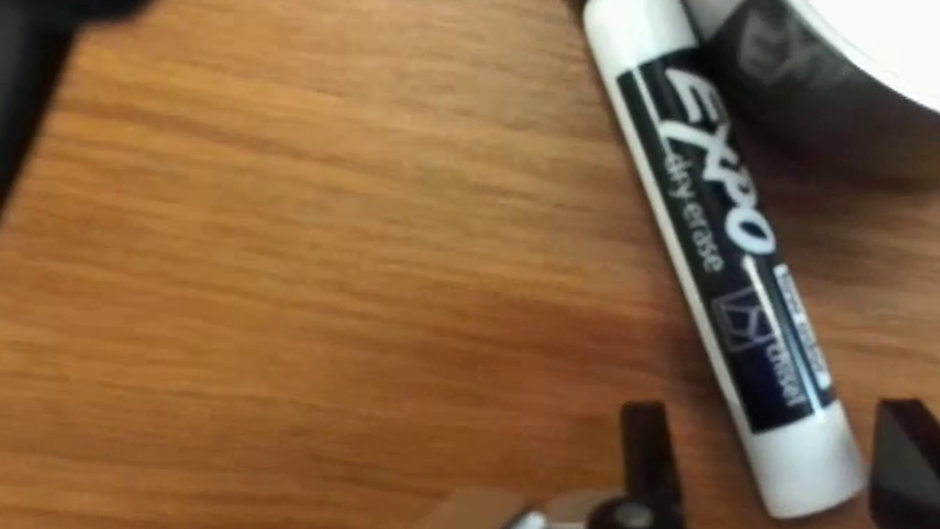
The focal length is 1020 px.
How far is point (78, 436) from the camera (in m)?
0.192
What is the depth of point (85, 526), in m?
0.193
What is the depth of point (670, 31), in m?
0.173
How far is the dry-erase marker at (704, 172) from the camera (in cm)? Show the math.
Physical size ≈ 1.8 cm
Edge pixels: (645, 196), (741, 158)
Size in the image = √((741 − 645)² + (196 − 158)²) = 103 px
Distance from the camera = focal length × physical size ÷ size in the image = 1020 × 1.8 ÷ 103 = 17.8 cm
